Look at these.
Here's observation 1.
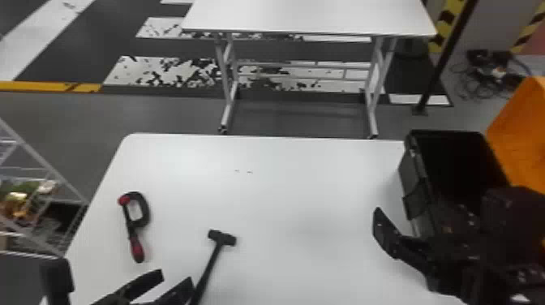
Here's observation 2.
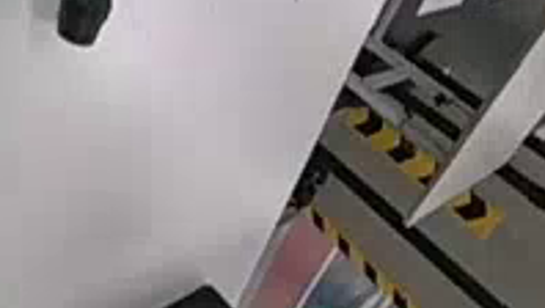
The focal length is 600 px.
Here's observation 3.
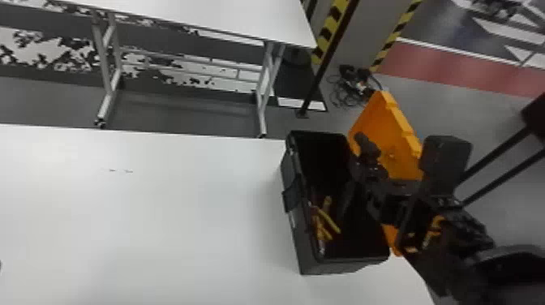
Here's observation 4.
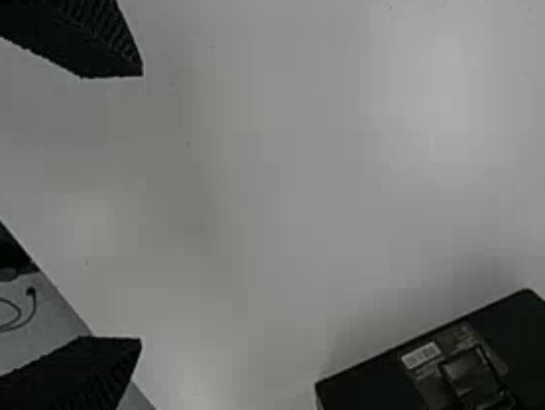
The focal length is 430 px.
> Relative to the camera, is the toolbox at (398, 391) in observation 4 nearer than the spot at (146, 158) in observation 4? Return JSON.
{"answer": false}
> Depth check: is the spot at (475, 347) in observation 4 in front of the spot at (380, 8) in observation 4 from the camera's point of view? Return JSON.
{"answer": false}
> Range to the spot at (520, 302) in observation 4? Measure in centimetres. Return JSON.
{"answer_cm": 55}
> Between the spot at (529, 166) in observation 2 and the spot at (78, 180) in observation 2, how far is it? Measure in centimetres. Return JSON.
{"answer_cm": 280}
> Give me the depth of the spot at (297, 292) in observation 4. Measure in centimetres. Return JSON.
{"answer_cm": 41}
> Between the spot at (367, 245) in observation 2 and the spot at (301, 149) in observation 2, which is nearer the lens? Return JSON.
{"answer": "spot at (301, 149) in observation 2"}
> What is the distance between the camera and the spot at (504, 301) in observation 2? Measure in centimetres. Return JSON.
{"answer_cm": 262}
